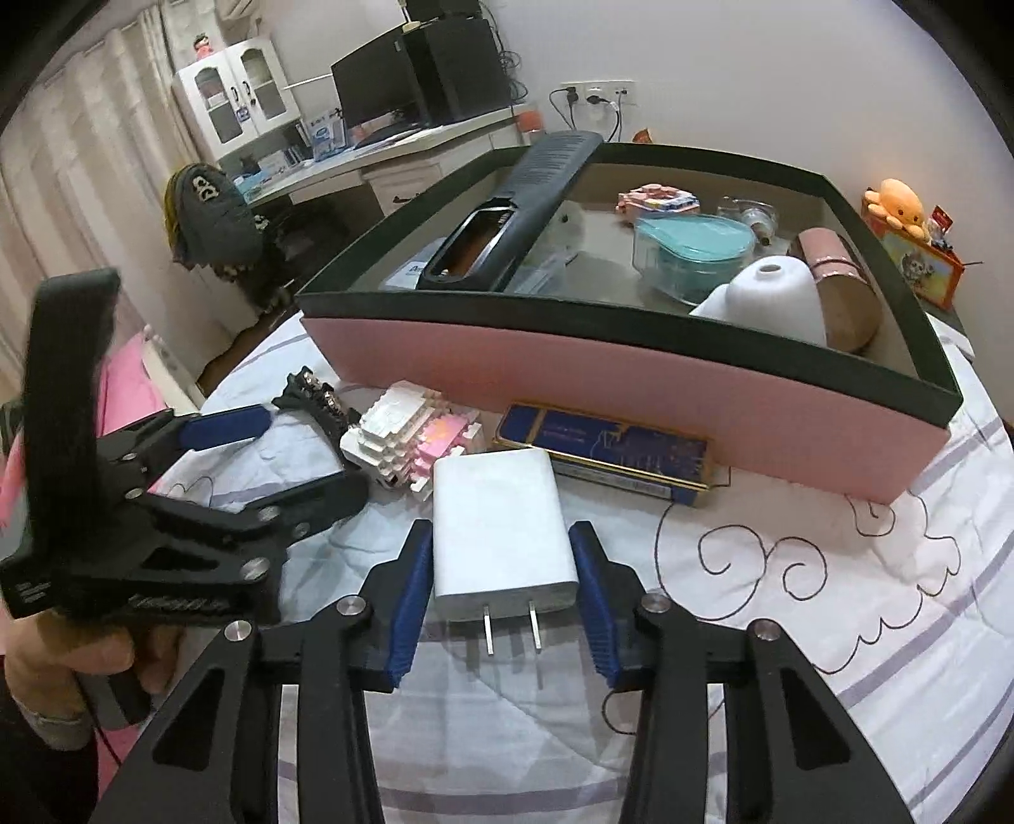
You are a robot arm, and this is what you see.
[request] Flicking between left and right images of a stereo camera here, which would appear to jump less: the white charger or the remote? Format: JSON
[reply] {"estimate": "the remote"}
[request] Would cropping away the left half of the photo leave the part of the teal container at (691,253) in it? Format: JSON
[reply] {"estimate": "yes"}
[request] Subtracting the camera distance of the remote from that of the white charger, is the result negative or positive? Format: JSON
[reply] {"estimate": "negative"}
